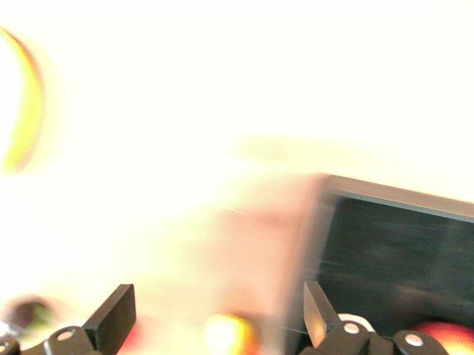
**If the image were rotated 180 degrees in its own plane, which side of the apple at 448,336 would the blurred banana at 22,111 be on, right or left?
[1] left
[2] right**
2

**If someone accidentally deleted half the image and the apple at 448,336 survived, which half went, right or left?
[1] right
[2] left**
2

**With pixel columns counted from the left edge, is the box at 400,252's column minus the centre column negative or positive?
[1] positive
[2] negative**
1

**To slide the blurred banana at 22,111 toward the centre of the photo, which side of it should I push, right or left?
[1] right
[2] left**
2

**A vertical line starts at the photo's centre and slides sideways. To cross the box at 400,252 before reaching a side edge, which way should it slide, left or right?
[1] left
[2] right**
2

